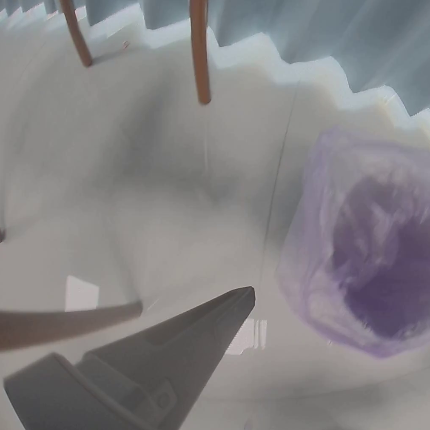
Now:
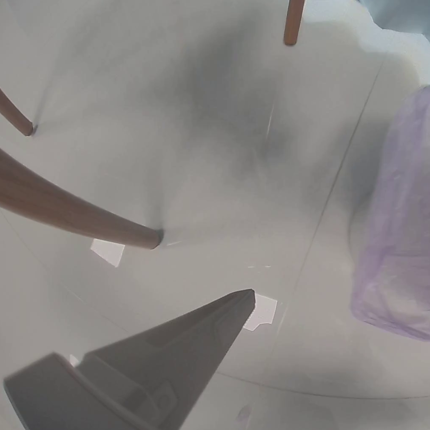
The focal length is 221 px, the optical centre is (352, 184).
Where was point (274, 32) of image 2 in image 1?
[190, 90]
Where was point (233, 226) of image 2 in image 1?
[197, 277]
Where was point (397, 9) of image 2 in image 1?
[300, 43]
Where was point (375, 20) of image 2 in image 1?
[282, 56]
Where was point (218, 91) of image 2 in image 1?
[154, 162]
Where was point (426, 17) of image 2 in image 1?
[330, 42]
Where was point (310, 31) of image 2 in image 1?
[223, 79]
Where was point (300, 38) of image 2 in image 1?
[213, 92]
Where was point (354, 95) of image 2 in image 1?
[273, 135]
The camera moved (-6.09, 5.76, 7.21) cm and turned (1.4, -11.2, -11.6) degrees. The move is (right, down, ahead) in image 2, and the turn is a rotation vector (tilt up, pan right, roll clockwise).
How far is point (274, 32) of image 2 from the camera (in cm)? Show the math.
In image 1: (190, 90)
Lens distortion: too large to triangulate
Depth ≈ 38.6 cm
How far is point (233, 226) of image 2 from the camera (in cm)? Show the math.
In image 1: (197, 277)
Lens distortion: too large to triangulate
Depth ≈ 28.7 cm
